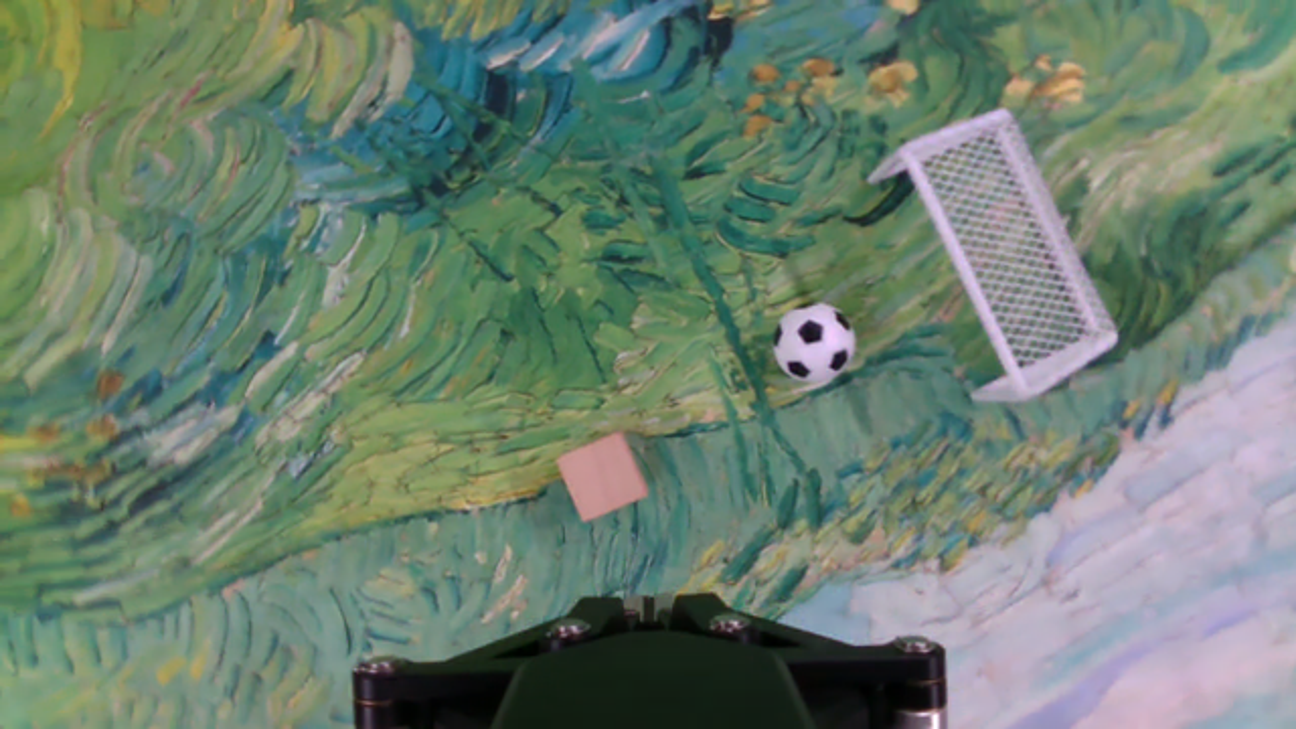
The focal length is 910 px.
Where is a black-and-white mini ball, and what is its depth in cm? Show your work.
Position in the image: (813, 335)
Edges: (775, 357), (850, 332)
Size in the image = √((850 - 775)² + (357 - 332)²) = 79 px
Physical size ≈ 3.4 cm
Distance = focal length · physical size / size in the image = 910 · 3.4 / 79 = 39.2 cm
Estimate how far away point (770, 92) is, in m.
0.426
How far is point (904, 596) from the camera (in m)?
0.422
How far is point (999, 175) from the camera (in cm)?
42.2
